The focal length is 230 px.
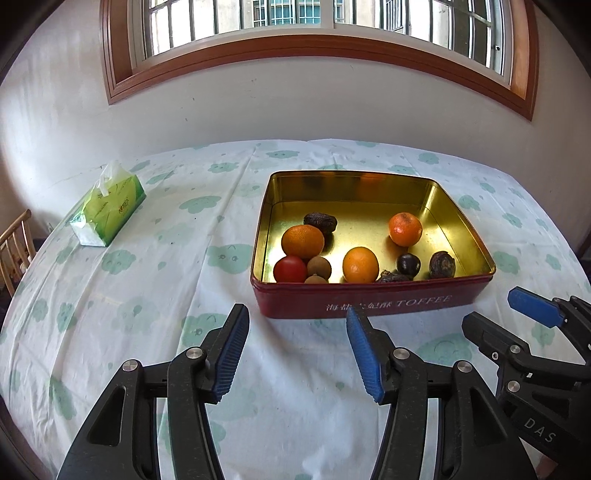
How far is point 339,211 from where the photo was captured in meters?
0.300

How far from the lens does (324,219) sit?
0.242 meters

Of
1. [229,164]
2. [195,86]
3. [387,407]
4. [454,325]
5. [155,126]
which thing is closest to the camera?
[387,407]

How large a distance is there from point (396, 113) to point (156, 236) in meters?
0.656

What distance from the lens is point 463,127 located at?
1.634ft

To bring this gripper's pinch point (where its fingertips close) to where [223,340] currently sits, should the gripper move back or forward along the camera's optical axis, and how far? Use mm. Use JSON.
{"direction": "back", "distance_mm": 46}

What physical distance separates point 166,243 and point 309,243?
19.0 centimetres

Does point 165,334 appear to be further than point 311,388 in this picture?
Yes

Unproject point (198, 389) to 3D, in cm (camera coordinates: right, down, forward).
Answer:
(-3.3, 4.6, 6.0)

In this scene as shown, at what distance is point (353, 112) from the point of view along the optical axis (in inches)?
21.18

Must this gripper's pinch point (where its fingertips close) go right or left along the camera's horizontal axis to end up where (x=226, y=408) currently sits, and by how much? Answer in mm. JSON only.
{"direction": "left", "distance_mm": 54}

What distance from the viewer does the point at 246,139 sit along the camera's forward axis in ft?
2.028

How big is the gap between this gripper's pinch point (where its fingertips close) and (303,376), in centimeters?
7.0

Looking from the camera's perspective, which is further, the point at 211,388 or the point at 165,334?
the point at 165,334

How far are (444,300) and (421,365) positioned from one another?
147 millimetres

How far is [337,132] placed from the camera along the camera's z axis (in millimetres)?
585

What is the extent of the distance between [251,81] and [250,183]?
1.256 feet

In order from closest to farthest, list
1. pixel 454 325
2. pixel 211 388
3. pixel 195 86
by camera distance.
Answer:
1. pixel 211 388
2. pixel 454 325
3. pixel 195 86

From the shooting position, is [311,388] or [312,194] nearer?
[311,388]

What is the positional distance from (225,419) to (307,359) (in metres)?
0.084

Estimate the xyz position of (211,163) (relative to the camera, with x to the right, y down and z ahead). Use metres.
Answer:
(-0.179, -0.180, 0.428)

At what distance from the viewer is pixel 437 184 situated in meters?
0.266

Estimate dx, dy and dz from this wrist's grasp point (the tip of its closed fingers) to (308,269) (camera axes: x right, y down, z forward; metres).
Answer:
(0.011, -0.017, 0.077)

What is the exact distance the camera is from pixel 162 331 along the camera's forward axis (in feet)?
0.594

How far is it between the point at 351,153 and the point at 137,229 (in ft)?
1.408

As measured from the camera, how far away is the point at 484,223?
28.7 centimetres

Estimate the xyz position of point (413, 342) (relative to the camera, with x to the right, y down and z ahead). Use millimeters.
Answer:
(104, 82, 172)
